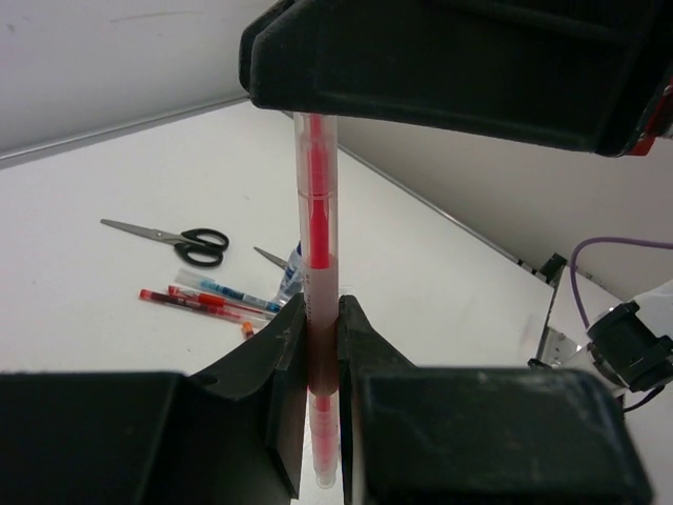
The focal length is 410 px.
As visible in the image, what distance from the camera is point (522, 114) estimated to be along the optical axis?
0.285ft

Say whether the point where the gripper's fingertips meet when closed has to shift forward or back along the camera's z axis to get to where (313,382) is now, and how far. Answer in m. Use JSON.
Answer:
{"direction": "back", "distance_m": 0.021}

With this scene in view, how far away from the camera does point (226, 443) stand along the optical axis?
52 millimetres

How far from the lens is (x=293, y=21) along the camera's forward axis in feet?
0.23

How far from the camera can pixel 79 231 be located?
0.48 metres

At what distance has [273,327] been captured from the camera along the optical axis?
0.11 m

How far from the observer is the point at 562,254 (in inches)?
30.01

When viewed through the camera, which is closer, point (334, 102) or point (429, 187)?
point (334, 102)

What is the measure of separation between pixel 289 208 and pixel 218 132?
220 millimetres

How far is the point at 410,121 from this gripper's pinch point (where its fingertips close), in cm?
8.1

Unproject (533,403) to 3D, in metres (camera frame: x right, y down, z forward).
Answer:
(0.016, 0.012, 0.033)

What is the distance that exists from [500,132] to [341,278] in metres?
0.49

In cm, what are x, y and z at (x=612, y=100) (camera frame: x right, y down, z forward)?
(5.9, -3.4, 8.7)

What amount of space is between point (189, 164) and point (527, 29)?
62.9 centimetres

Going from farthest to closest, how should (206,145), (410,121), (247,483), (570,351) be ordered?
1. (206,145)
2. (570,351)
3. (410,121)
4. (247,483)

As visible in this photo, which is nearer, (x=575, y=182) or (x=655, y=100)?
(x=655, y=100)

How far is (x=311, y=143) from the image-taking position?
93 mm

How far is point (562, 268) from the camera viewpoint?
76.2cm

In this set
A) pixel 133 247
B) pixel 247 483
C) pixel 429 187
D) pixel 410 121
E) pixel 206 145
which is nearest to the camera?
pixel 247 483

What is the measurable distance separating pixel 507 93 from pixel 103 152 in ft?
2.13

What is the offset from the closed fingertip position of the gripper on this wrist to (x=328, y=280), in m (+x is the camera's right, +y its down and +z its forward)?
(0.003, -0.010, -0.040)

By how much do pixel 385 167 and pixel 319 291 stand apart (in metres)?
0.80

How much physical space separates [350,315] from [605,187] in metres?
0.73

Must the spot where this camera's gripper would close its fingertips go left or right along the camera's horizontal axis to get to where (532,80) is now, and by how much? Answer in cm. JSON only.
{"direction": "right", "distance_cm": 4.6}

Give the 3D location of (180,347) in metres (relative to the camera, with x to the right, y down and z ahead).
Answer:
(-0.165, 0.093, 0.425)

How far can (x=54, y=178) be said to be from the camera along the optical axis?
1.741ft

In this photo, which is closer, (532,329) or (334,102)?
(334,102)
